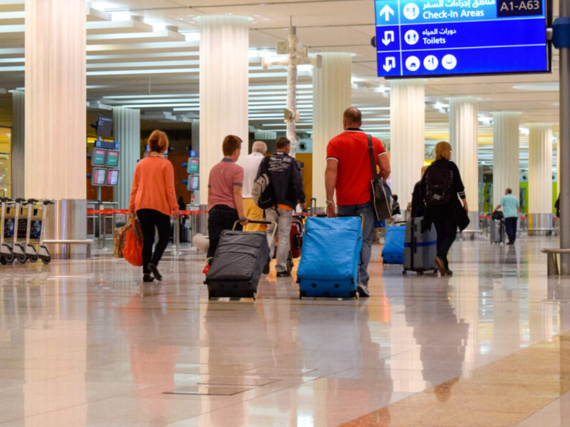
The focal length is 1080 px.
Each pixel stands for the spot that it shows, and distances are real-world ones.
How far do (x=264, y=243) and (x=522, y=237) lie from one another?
1428 inches

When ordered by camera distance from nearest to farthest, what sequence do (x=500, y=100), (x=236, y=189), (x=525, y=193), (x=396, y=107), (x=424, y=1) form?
(x=236, y=189) < (x=424, y=1) < (x=396, y=107) < (x=500, y=100) < (x=525, y=193)

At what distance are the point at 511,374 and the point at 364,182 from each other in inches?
207

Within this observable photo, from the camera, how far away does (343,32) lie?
26452 mm

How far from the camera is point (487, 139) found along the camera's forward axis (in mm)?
62449

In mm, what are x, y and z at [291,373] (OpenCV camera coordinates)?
(32, 748, 5048)

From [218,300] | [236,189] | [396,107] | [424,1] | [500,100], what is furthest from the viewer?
[500,100]

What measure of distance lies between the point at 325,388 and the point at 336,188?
5.76m

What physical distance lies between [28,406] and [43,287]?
7599 mm

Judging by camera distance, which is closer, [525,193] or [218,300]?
[218,300]

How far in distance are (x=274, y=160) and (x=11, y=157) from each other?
3045 centimetres

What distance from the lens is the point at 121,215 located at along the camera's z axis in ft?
143

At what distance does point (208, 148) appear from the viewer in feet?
78.7

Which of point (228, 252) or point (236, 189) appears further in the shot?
point (236, 189)

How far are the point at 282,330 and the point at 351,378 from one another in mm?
2137

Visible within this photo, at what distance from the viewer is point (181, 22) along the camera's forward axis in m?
25.2

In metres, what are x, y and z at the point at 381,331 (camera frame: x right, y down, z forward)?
(0.61, 0.76, 6.90)

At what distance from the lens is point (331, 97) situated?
29.5m

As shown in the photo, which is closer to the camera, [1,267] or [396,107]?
[1,267]

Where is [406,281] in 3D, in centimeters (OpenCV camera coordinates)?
(141, 79, 1266)

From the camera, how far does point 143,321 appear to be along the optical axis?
299 inches

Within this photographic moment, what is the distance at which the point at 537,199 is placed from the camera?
161 feet

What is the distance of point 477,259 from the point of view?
19600 millimetres
